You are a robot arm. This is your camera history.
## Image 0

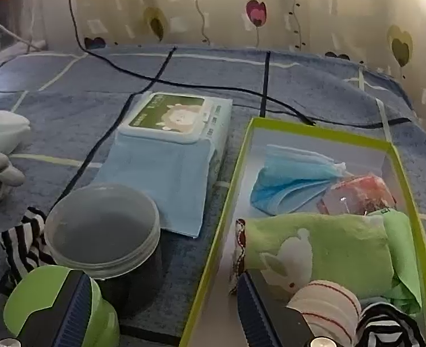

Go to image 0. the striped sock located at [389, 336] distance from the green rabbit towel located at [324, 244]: 7.5 cm.
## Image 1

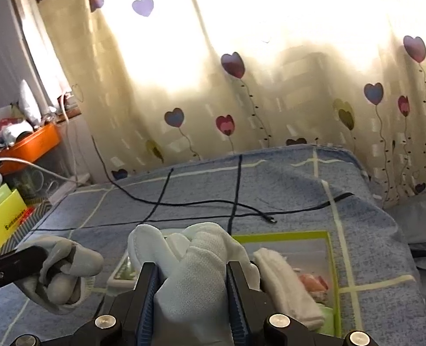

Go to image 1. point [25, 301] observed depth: 34.8 cm.
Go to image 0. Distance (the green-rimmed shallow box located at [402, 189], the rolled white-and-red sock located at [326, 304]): 16.7 cm.
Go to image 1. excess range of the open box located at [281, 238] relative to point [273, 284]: 10.0 cm.
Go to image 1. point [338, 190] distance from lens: 38.0 cm.
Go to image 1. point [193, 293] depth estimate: 9.3 cm.
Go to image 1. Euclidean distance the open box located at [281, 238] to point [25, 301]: 44.0 cm.
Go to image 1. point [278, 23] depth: 49.2 cm.
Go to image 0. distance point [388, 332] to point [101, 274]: 16.8 cm.
